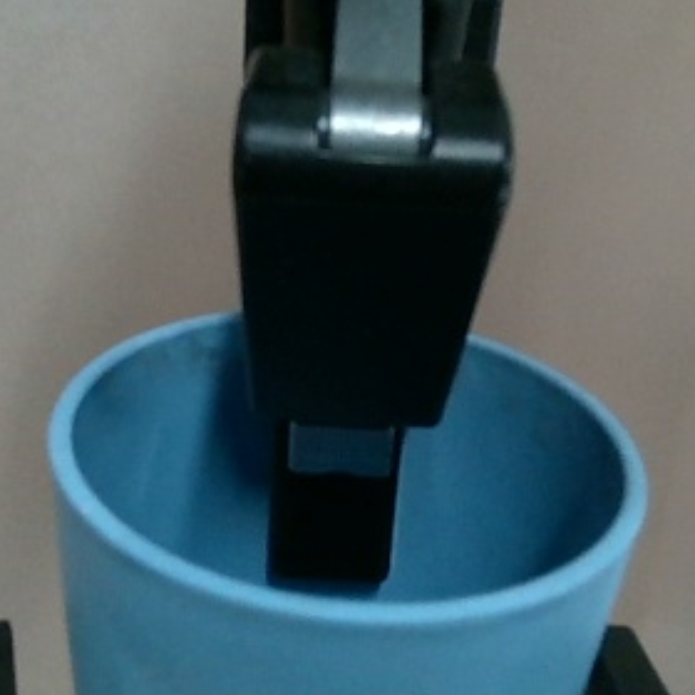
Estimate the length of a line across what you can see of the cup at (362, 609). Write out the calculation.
Physical size ≈ 7.2 cm
Endpoints: (68, 609), (609, 609)
Size in pixels = 609 − 68 = 541 px
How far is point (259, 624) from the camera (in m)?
0.107
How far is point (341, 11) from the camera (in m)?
0.119
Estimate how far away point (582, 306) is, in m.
0.552
